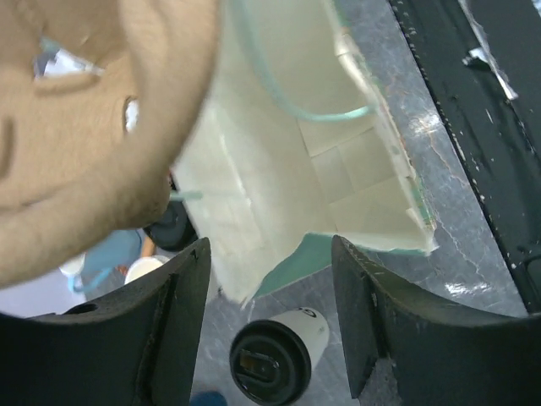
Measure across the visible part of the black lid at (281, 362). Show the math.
Physical span ≈ 8.4 cm
Endpoints: (230, 362), (310, 362)
Span in pixels = 310 - 230 = 80 px
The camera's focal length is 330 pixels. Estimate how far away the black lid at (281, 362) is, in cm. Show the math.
Distance from the camera = focal length * physical span / span in pixels = 330 * 8.4 / 80 = 34.6 cm
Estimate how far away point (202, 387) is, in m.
0.523
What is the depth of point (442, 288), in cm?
36.8
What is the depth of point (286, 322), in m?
0.354
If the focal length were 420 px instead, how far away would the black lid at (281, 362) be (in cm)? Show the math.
Distance from the camera = focal length * physical span / span in pixels = 420 * 8.4 / 80 = 44.1 cm
